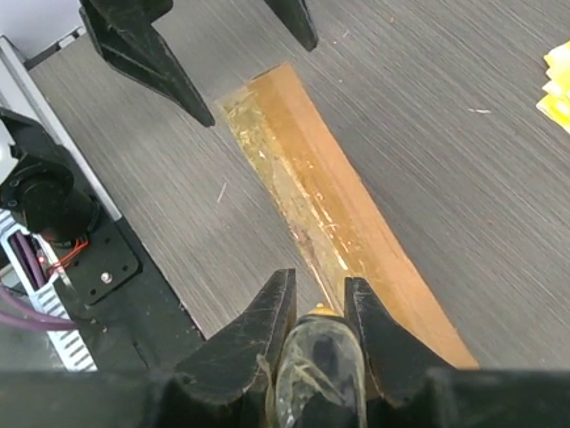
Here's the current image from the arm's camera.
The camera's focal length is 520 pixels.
Query: what depth is the surface at (x=209, y=171) at
Result: 58.3 cm
Query: How far away from the viewer does the surface at (x=133, y=55) sit?
Result: 32.4 cm
Query: How much more depth does the surface at (x=33, y=80) have than the surface at (x=16, y=335)?
Result: 13.5 cm
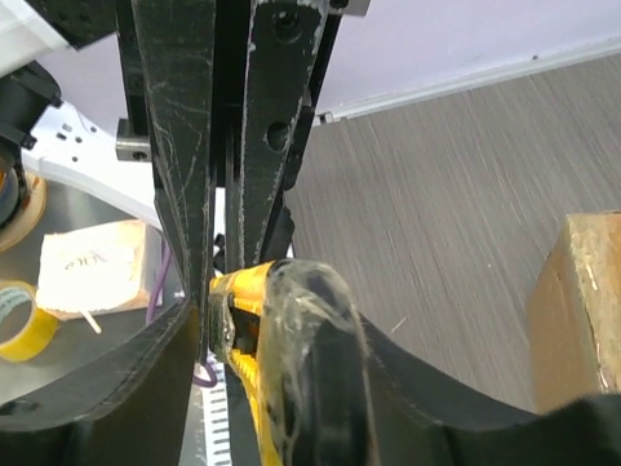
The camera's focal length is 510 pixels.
Query: what depth is the surface at (x=514, y=209) at
Result: 62.1 cm
Query: How far away from the viewer does the surface at (x=411, y=243) sit?
Result: 61.7 cm
Query: How much more depth does the surface at (x=527, y=263) have than the surface at (x=74, y=23)?
Result: 32.3 cm
